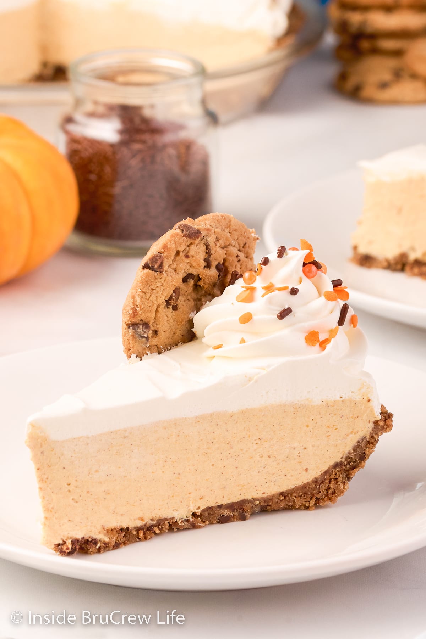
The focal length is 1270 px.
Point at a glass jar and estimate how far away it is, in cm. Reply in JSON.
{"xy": [137, 147], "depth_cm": 52.7}
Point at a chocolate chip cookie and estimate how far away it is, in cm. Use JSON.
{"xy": [183, 280], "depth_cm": 37.9}
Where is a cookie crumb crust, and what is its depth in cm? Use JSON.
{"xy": [248, 507], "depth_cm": 36.9}
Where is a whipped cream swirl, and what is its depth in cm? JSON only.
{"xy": [268, 310], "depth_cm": 36.3}
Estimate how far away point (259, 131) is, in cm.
73.5
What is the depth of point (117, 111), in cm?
53.7
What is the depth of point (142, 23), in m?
0.754
